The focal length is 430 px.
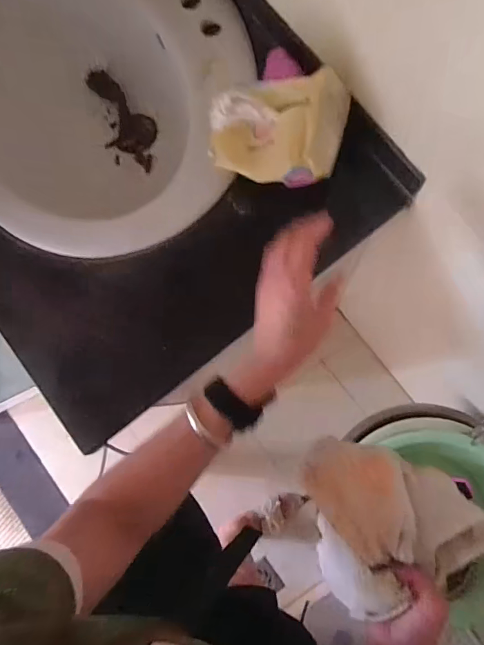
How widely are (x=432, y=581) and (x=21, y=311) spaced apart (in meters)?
0.571

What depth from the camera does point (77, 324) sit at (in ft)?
1.886

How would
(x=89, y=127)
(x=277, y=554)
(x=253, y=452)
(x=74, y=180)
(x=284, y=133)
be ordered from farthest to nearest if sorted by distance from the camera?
(x=253, y=452), (x=277, y=554), (x=89, y=127), (x=74, y=180), (x=284, y=133)

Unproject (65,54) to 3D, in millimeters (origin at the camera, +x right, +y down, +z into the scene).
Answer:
(-278, -418, 726)

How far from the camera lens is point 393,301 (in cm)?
117.1

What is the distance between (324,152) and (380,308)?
769mm

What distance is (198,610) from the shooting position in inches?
27.52

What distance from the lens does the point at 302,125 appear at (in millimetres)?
478

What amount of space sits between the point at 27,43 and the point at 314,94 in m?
0.483

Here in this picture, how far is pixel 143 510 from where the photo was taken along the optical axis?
0.351 meters

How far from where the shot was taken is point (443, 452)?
2.452 feet

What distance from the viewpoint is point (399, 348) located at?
118.8cm

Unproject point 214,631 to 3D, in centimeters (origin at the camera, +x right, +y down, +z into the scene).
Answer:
(-4.6, 52.9, 68.6)

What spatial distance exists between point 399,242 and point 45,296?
846mm

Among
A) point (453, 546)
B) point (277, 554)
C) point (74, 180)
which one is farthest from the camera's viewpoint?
point (277, 554)

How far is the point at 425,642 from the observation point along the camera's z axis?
34.2 centimetres

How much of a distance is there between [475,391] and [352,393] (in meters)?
0.516

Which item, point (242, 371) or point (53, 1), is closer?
point (242, 371)

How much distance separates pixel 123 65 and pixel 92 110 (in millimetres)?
87

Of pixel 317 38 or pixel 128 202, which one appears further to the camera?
pixel 128 202

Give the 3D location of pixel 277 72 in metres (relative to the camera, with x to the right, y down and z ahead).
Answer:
(0.044, -0.305, 0.567)

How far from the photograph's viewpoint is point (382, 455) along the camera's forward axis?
39.1 cm
